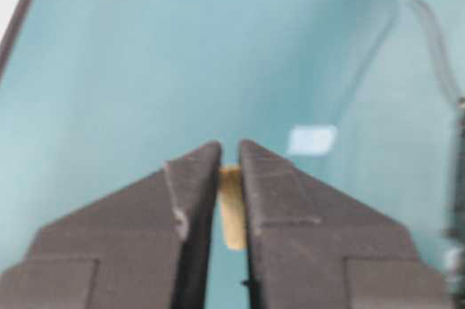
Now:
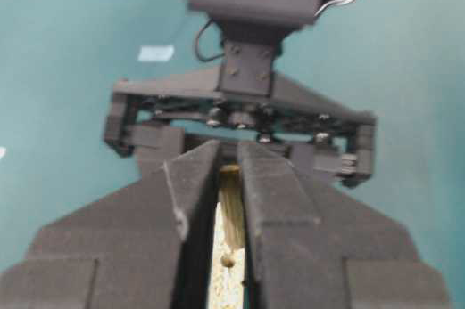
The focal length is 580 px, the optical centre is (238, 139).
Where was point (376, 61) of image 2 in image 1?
out of view
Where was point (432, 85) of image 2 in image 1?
out of view
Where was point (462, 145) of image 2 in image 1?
out of view
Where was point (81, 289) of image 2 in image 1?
on the gripper
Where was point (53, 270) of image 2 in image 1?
on the gripper
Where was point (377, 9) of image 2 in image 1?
out of view
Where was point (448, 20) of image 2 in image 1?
out of view
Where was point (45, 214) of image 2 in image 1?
out of view
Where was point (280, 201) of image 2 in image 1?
on the gripper
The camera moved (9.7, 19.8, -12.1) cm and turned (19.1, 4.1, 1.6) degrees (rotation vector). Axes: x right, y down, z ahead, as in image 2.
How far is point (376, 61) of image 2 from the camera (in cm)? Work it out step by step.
Match in image 1: out of view, so can't triangulate
Estimated depth ≈ 48.0 cm
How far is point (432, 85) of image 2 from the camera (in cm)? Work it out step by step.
Match in image 1: out of view, so can't triangulate
Estimated depth ≈ 46.2 cm
